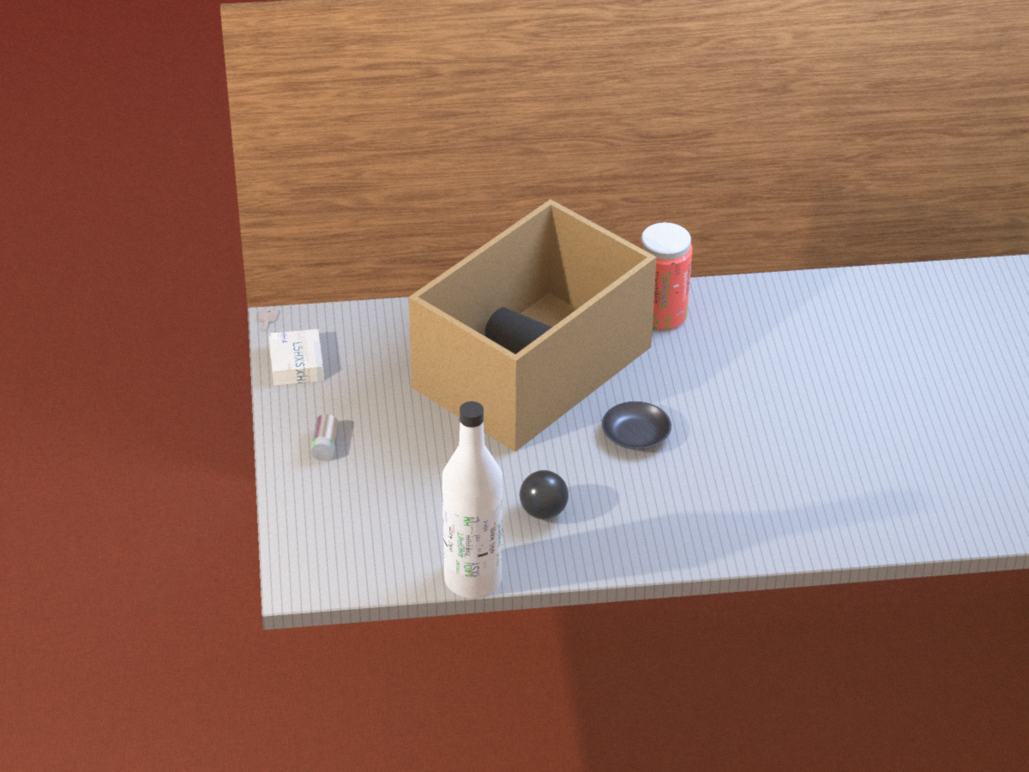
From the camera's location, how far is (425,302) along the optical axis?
3285mm

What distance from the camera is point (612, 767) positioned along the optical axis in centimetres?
378.7

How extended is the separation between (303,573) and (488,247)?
22.10 inches

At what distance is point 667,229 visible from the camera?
11.297 feet

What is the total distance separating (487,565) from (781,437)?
0.514m

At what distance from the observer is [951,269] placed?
11.853 ft

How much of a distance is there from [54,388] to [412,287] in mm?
844

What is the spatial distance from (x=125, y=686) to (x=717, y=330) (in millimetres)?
1176

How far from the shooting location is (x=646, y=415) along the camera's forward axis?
3356 mm

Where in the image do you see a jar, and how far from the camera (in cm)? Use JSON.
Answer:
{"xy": [669, 272], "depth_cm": 342.4}

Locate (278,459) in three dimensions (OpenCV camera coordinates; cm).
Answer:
(-32.9, 10.2, 329.5)

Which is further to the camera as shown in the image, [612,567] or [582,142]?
[582,142]

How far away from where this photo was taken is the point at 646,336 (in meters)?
3.448

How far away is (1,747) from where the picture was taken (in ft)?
12.498

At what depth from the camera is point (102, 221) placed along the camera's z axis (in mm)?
4823

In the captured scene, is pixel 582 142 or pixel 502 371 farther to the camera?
pixel 582 142

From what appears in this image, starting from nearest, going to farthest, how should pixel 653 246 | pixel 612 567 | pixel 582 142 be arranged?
pixel 612 567, pixel 653 246, pixel 582 142

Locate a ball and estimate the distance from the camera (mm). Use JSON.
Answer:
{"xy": [544, 494], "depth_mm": 3165}

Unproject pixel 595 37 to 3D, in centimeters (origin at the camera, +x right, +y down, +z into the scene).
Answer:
(12.7, -54.5, 369.9)
